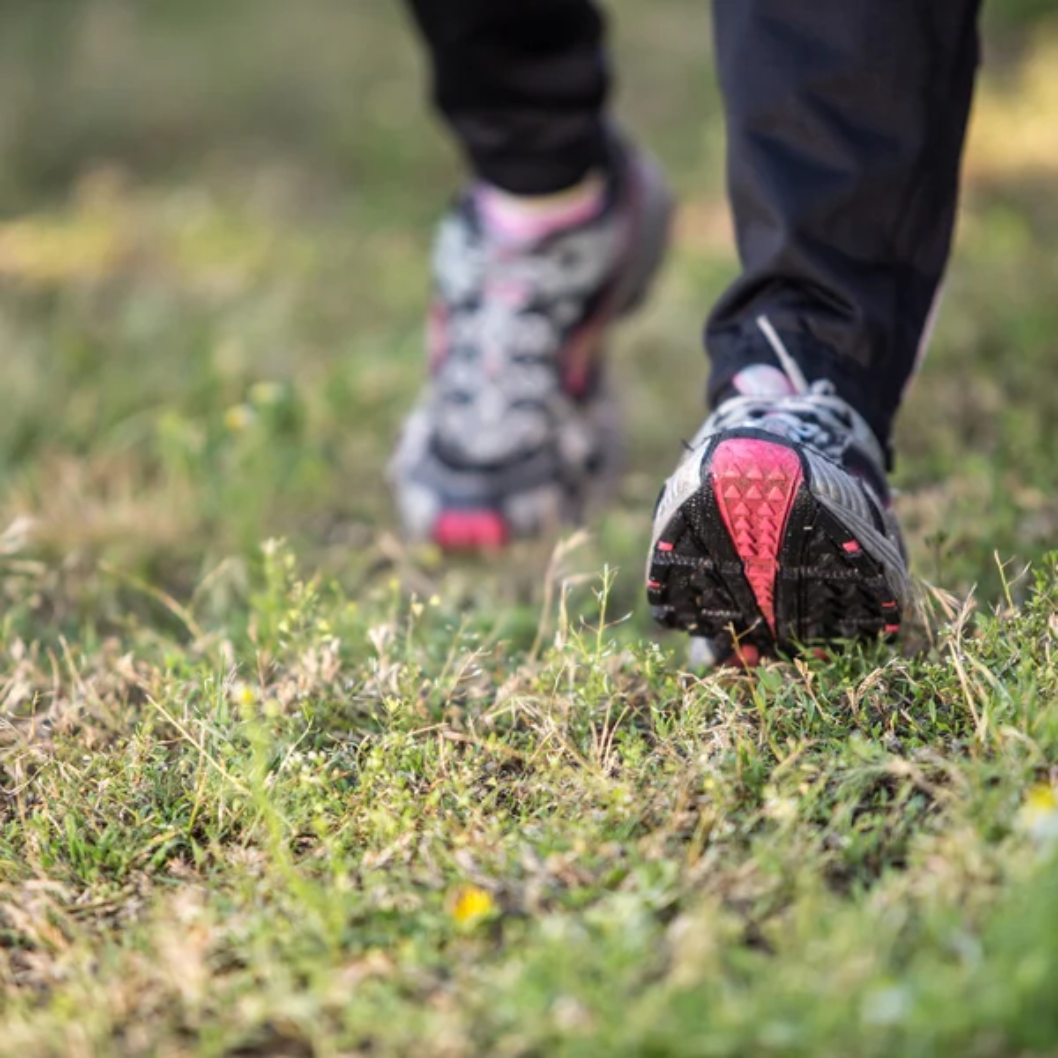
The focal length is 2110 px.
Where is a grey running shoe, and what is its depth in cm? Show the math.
Location: (524, 369)
Opposite edges: (447, 549), (619, 143)
Size in pixels = sqrt((619 - 447)**2 + (549 - 143)**2) = 441 px
Actual size ~ 22.2 cm
Distance = focal length * actual size / size in pixels = 2110 * 22.2 / 441 = 106.2 cm
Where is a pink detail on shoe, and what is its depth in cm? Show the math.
Location: (755, 508)
Opposite edges: (750, 438), (773, 633)
Size in pixels = sqrt((773 - 750)**2 + (633 - 438)**2) = 196 px
Actual size ~ 6.7 cm
Distance = focal length * actual size / size in pixels = 2110 * 6.7 / 196 = 72.1 cm
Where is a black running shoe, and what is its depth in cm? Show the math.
Location: (778, 528)
Opposite edges: (746, 662), (813, 383)
Size in pixels = sqrt((813 - 746)**2 + (662 - 383)**2) = 287 px
Actual size ~ 10.0 cm
Distance = focal length * actual size / size in pixels = 2110 * 10.0 / 287 = 73.5 cm
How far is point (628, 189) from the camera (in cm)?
110.4
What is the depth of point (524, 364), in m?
1.056
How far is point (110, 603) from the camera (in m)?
0.940
